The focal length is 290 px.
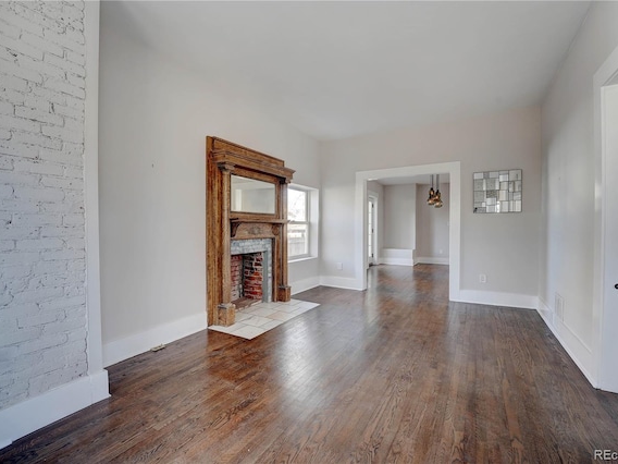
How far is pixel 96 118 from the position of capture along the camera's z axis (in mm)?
1981

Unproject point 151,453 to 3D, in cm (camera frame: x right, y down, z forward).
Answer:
(-79, 111, 147)

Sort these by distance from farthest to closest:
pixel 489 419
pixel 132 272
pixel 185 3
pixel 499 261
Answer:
pixel 499 261 → pixel 132 272 → pixel 185 3 → pixel 489 419

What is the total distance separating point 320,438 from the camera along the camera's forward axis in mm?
1560

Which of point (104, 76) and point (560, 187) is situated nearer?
point (104, 76)

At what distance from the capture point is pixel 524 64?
2.92 m

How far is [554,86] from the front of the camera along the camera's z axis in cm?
321

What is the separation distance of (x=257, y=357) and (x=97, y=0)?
286 centimetres

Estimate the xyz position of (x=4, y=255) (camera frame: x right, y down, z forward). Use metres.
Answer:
(-1.63, 0.13, 1.59)

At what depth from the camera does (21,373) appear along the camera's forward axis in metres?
1.64

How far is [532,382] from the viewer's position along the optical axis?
6.82 feet

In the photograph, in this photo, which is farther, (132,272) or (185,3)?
(132,272)

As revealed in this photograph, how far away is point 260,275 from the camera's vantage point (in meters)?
4.40

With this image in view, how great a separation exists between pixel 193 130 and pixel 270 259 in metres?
2.05

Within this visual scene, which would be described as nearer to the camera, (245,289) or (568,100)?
(568,100)

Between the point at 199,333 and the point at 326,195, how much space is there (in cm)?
343

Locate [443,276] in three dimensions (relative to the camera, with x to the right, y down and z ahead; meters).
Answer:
(3.23, 1.06, 6.87)

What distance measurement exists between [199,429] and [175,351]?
123cm

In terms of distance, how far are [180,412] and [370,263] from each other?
25.5 feet

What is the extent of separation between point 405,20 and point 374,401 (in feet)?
9.39

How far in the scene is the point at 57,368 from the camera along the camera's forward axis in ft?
5.82

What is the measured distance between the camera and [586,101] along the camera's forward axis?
87.4 inches

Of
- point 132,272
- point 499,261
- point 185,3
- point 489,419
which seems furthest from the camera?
point 499,261
